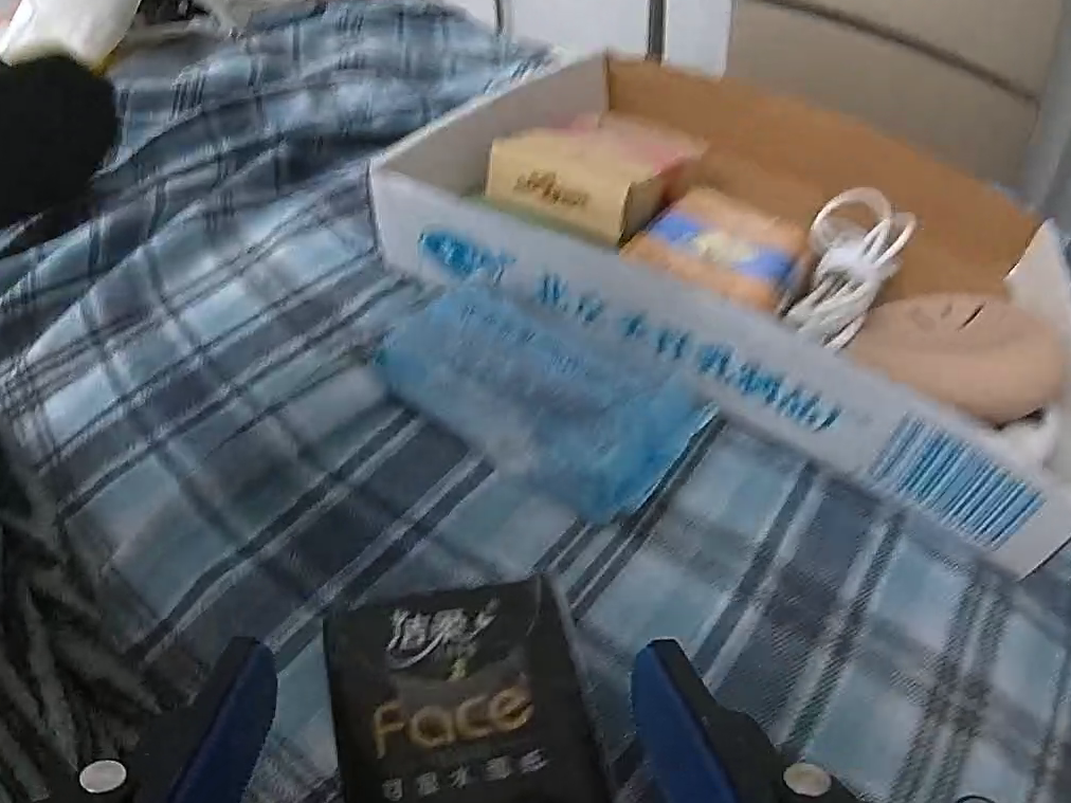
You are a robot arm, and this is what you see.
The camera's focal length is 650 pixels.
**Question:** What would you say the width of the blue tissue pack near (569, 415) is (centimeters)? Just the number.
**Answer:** 4.0

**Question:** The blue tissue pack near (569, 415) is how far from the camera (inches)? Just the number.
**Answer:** 5.8

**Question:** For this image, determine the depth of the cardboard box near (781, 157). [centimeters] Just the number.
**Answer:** 25.6

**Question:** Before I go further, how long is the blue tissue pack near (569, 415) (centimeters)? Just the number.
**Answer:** 7.6

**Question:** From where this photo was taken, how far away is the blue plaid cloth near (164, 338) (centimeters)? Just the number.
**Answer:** 21.8

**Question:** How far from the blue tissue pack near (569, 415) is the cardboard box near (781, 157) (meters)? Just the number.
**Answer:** 0.221

